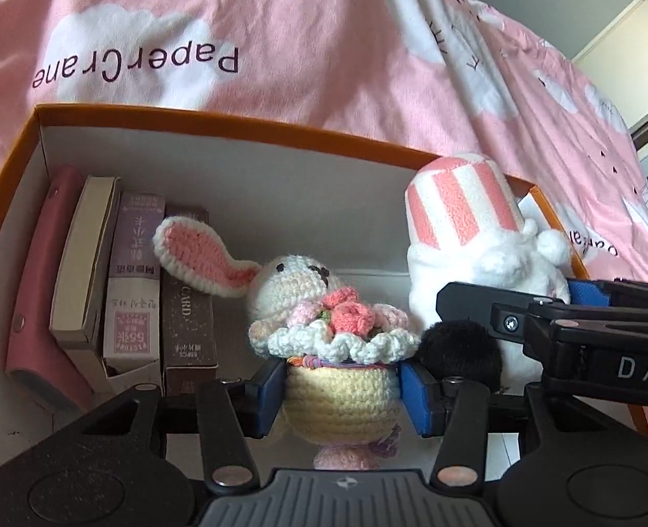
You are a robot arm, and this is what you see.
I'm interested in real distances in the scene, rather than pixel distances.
- Let me check the distance from the spot at pixel (389, 170) to the spot at pixel (594, 359).
- 0.146 m
- The spot at pixel (443, 227) or the spot at pixel (264, 243): which one is farther away from the camera?
- The spot at pixel (264, 243)
- From where the camera sits, does the spot at pixel (355, 234) lie nearer than the spot at pixel (389, 170)? Reply YES or NO.
- NO
- What's the distance from my viewpoint to the spot at pixel (601, 106)?
- 0.818 m
- camera to the spot at pixel (594, 359) longer than camera to the spot at pixel (303, 94)? Reply YES or NO.
- NO
